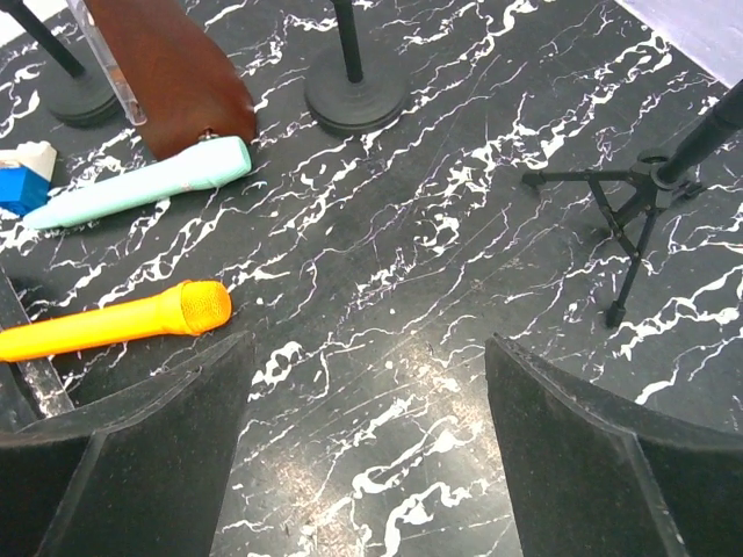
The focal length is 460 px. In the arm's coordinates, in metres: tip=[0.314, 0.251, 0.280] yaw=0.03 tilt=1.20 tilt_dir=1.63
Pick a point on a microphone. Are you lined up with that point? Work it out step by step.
Microphone: at (213, 163)
Going straight down, the gripper lands at: (392, 403)
Offset right in the picture ≈ -0.168 m
Offset up in the picture ≈ 0.221 m
Picture right, in the arm's axes = (cos(yaw), sin(yaw)) = (cos(0.03), sin(0.03)) = (1.000, 0.030)
Picture up, in the arm's axes = (-sin(yaw), cos(yaw)) = (-0.030, 1.000)
Move = offset right × picture right + offset up × picture up = -0.168 × (1.000, 0.030) + 0.221 × (-0.030, 1.000) = (-0.175, 0.216) m
Target = tip + move = (0.314, 0.251) + (-0.175, 0.216) = (0.139, 0.467) m
Length of the move = √((-0.175)² + 0.216²) = 0.278 m
Lined up (within 0.02 m)? 0.278 ≥ 0.02, so no
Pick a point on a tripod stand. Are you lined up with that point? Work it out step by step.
Tripod stand: at (658, 179)
Going straight down, the gripper lands at: (392, 403)
Offset right in the picture ≈ 0.203 m
Offset up in the picture ≈ 0.152 m
Picture right, in the arm's axes = (cos(yaw), sin(yaw)) = (cos(0.03), sin(0.03)) = (1.000, 0.030)
Picture up, in the arm's axes = (-sin(yaw), cos(yaw)) = (-0.030, 1.000)
Move = offset right × picture right + offset up × picture up = 0.203 × (1.000, 0.030) + 0.152 × (-0.030, 1.000) = (0.198, 0.158) m
Target = tip + move = (0.314, 0.251) + (0.198, 0.158) = (0.512, 0.409) m
Length of the move = √(0.198² + 0.158²) = 0.253 m
Lined up (within 0.02 m)? 0.253 ≥ 0.02, so no
